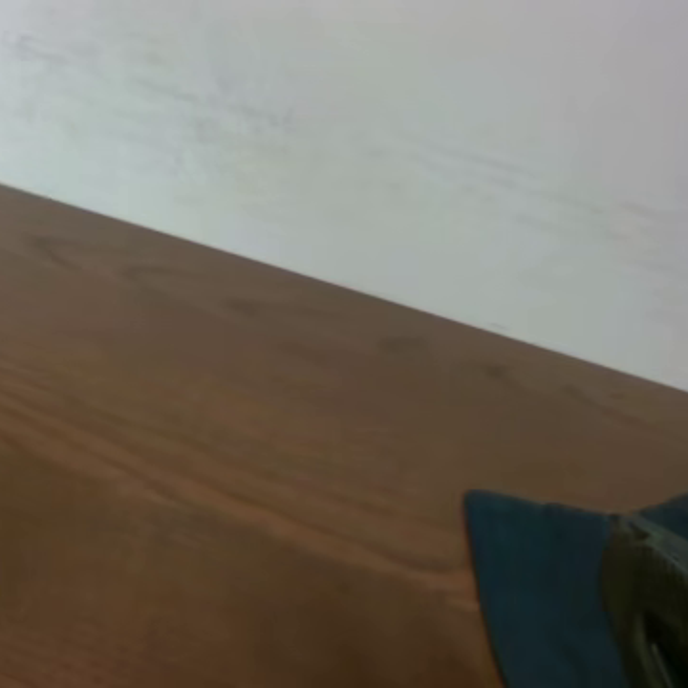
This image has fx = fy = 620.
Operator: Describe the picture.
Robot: A brown wood-grain surface meets a pale whitish area along a slanted edge, with a dark blue cloth-like piece and a dark object at the lower right.
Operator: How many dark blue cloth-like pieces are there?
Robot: There is one dark blue cloth-like piece.
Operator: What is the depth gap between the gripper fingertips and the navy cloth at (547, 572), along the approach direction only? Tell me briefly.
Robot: Roughly 19.2 centimeters.
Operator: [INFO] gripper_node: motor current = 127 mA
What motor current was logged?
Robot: The logged motor current was 127 mA.
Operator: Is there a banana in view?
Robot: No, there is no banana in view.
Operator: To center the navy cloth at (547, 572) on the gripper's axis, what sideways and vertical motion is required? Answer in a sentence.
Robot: The offset is 14.4 centimeters to the right and 19.2 centimeters down.
